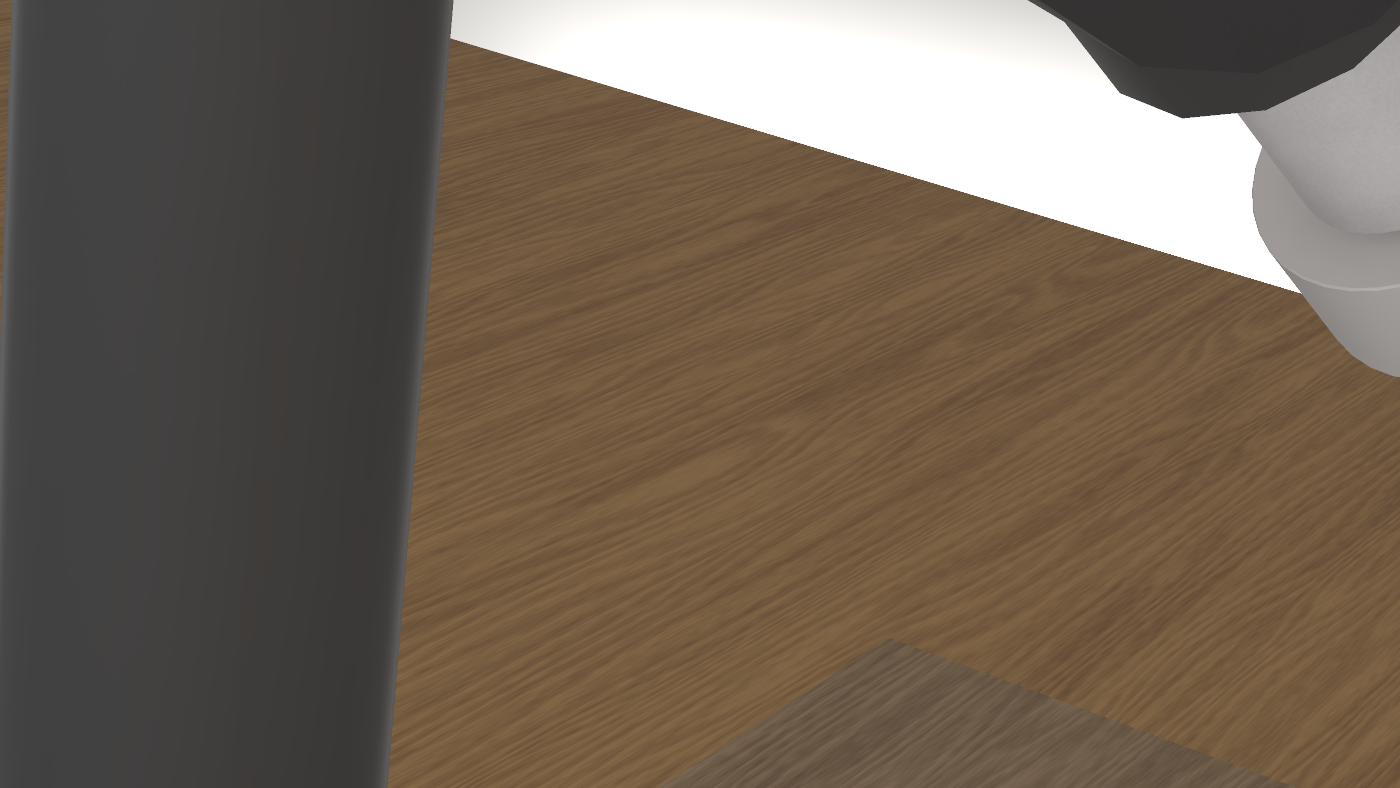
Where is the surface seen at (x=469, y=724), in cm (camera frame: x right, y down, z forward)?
(-22.0, 31.5, 307.8)

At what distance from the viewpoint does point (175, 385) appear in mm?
581

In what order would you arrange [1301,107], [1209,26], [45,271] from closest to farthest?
[1209,26] < [45,271] < [1301,107]

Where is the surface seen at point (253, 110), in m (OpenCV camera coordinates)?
(-0.078, -0.050, 0.564)

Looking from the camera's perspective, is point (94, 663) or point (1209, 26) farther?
point (94, 663)

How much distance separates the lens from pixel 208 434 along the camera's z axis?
0.585 metres

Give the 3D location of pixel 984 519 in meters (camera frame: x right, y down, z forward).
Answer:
(0.337, 0.149, 3.822)

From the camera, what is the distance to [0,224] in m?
4.266

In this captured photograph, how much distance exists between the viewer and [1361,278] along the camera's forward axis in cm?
65.6

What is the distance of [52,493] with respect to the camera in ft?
1.959

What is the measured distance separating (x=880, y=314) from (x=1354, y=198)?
3.874 m

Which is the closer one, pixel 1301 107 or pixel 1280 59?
pixel 1280 59

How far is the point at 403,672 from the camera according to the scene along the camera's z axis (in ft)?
10.378

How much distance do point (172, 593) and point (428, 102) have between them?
102mm

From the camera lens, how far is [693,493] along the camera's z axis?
374.8cm

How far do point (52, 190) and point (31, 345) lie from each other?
32 mm

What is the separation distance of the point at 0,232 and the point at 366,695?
3716 mm

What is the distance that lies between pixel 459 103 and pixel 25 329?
15.295ft

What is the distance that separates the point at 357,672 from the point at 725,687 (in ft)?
8.670

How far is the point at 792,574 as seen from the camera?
356.4cm

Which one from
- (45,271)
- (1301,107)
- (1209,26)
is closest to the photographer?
(1209,26)

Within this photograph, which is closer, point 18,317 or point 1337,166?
point 18,317

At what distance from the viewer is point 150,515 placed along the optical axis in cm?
59.0
